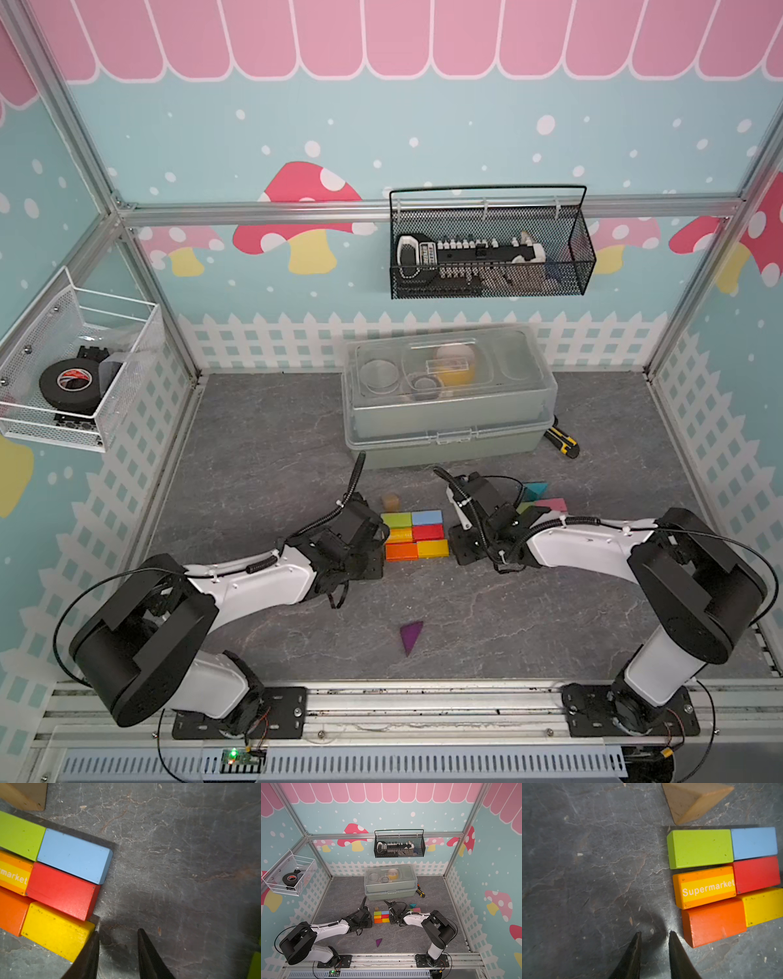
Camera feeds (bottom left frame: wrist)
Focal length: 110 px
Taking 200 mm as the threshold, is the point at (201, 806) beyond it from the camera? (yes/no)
no

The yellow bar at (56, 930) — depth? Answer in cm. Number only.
8.6

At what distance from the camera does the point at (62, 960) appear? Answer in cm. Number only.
10.0

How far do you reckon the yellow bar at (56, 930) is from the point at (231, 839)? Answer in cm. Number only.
16.1

